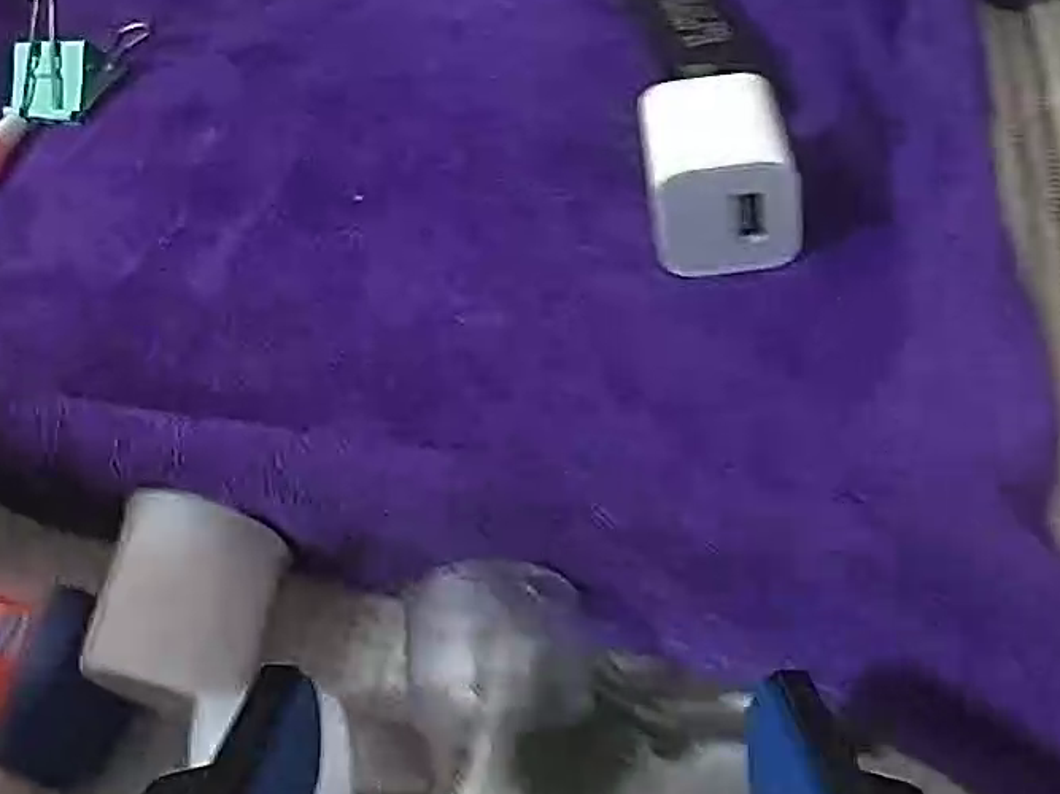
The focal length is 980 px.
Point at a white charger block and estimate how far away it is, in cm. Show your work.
Position in the image: (722, 173)
Edges: (646, 184), (793, 164)
Apparent span = sqrt((793 - 646)**2 + (184 - 164)**2) = 148 px
Real span ~ 2.6 cm
Depth = focal length * real span / apparent span = 980 * 2.6 / 148 = 17.2 cm
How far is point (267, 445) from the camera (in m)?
0.141
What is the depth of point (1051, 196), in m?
0.186
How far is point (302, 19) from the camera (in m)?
0.272
